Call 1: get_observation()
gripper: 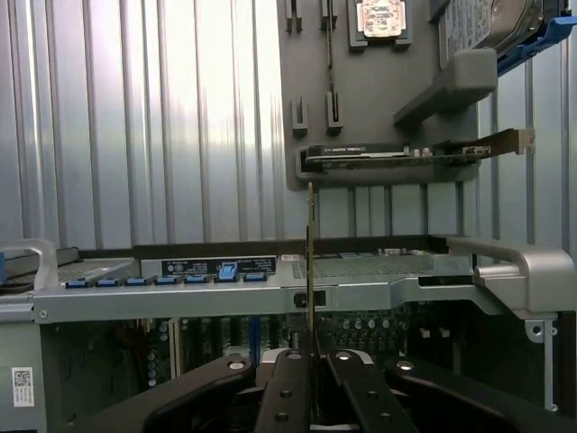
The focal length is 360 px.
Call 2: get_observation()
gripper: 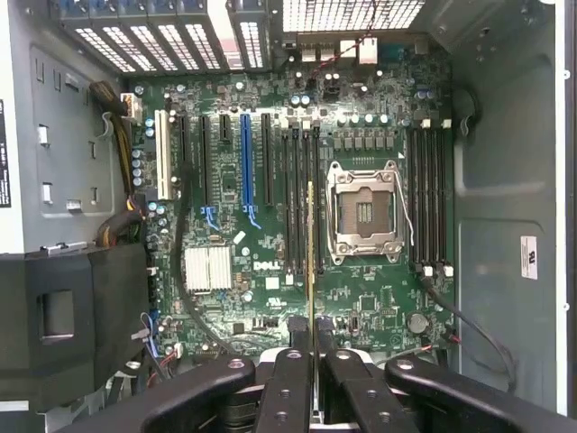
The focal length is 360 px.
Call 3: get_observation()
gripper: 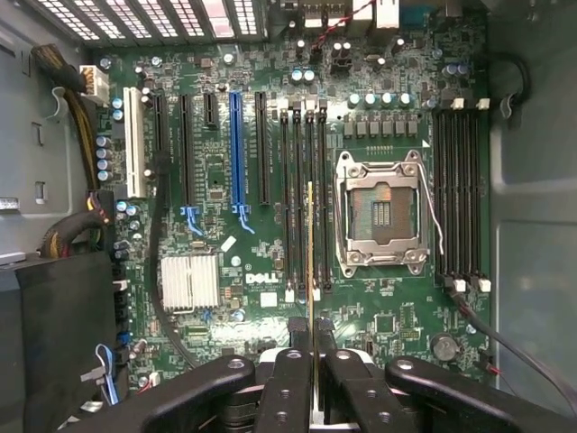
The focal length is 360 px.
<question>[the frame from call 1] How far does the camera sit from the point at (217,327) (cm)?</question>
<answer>The point at (217,327) sits about 37.0 cm away.</answer>
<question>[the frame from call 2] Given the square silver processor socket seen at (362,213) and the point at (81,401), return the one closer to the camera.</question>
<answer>The point at (81,401), it seems.</answer>
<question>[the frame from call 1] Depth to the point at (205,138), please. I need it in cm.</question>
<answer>It's about 38.1 cm away.</answer>
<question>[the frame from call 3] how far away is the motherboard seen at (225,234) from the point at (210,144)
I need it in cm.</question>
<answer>Roughly 7.4 cm in a straight line.</answer>
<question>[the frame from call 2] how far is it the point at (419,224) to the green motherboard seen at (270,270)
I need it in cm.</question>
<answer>Around 15.6 cm.</answer>
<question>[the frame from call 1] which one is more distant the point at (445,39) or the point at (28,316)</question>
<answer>The point at (445,39), I'd say.</answer>
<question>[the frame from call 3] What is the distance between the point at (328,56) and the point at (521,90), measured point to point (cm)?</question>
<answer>Roughly 14.6 cm in a straight line.</answer>
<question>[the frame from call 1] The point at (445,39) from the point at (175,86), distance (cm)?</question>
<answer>~28.2 cm</answer>
